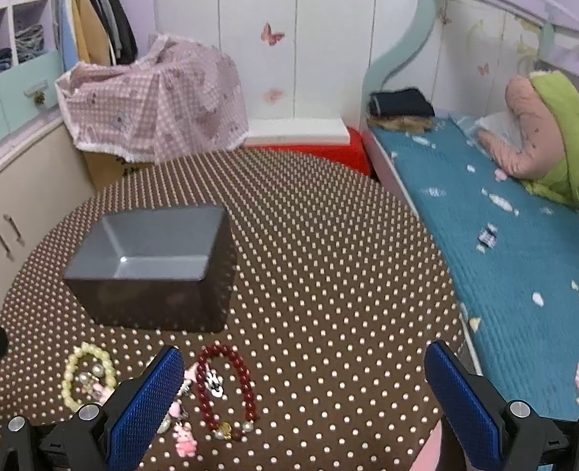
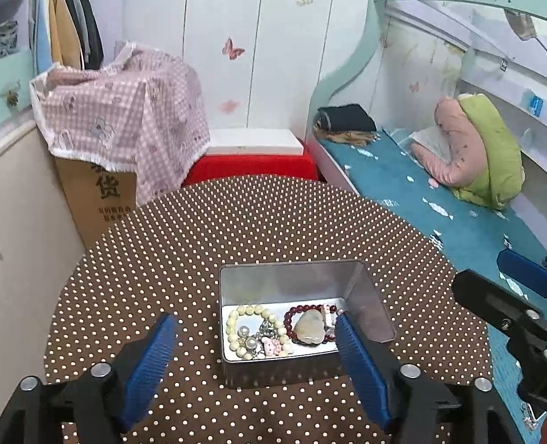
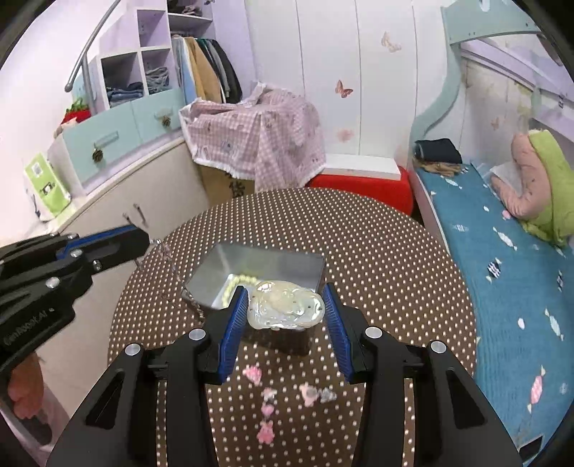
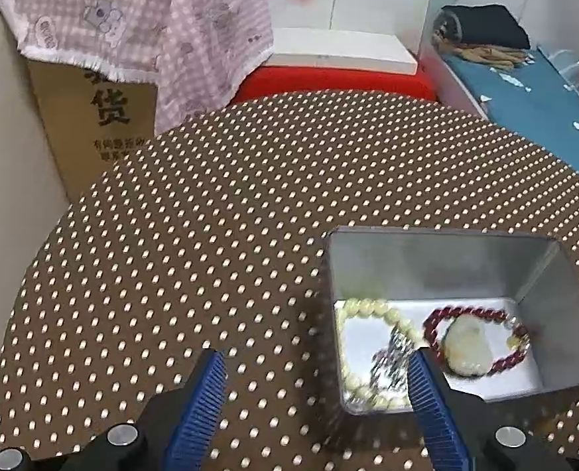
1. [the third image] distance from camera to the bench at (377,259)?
From the look of it, the bench at (377,259) is 32.0 cm from the camera.
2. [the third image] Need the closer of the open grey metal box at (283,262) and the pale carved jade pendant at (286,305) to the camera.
Of the open grey metal box at (283,262) and the pale carved jade pendant at (286,305), the one in front from the camera's view is the pale carved jade pendant.
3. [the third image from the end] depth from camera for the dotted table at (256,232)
The distance between the lens and the dotted table at (256,232) is 39.1 cm.
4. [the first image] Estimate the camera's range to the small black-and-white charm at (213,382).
The small black-and-white charm at (213,382) sits 21.0 cm from the camera.
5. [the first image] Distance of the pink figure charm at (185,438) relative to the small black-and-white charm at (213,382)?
The 3D distance between the small black-and-white charm at (213,382) and the pink figure charm at (185,438) comes to 5.2 cm.
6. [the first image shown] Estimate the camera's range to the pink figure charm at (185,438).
The pink figure charm at (185,438) lies at roughly 16.9 cm from the camera.
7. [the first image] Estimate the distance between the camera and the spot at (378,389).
The spot at (378,389) has a depth from the camera of 20.0 cm.
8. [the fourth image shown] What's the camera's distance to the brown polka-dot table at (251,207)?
Relative to the camera, the brown polka-dot table at (251,207) sits at a depth of 31.2 cm.
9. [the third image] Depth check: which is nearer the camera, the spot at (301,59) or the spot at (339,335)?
Comparing the spot at (301,59) with the spot at (339,335), the nearer to the camera is the spot at (339,335).
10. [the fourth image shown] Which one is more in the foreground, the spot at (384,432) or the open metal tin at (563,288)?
Weighing the spot at (384,432) against the open metal tin at (563,288) for camera distance, the nearer is the spot at (384,432).
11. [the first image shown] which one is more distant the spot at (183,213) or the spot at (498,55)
Out of the spot at (183,213) and the spot at (498,55), the one further from the camera is the spot at (498,55).
